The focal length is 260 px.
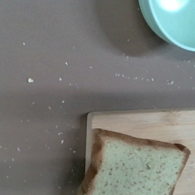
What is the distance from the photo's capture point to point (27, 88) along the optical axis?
0.854ft

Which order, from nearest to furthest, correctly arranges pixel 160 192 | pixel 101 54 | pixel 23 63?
pixel 23 63, pixel 101 54, pixel 160 192

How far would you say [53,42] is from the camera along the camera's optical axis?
26.1 centimetres

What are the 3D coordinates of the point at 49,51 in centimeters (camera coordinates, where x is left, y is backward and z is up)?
(4.7, -26.1, 4.5)

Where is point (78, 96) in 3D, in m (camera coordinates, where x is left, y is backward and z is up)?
(0.021, -0.279, 0.001)

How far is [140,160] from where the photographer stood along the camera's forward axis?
11.13 inches

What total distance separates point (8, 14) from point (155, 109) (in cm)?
18.8

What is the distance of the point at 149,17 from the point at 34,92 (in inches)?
5.07

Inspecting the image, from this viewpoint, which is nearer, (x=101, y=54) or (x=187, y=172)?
(x=101, y=54)

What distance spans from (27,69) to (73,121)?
7.3 cm

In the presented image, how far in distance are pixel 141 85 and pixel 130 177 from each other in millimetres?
103

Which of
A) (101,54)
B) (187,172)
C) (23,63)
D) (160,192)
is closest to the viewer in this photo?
(23,63)

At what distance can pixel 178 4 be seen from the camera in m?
0.284

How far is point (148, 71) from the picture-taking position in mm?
300

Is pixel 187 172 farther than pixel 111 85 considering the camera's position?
Yes

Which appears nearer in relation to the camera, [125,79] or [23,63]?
[23,63]

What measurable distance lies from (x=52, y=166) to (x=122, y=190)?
0.081 meters

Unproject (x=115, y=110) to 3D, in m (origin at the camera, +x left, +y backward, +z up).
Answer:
(-0.019, -0.297, -0.015)

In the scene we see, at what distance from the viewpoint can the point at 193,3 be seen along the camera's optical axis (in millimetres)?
286

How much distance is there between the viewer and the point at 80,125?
287 millimetres

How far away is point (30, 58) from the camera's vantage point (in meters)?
0.256

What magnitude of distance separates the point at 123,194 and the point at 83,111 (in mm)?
101

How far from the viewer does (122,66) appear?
0.289 metres
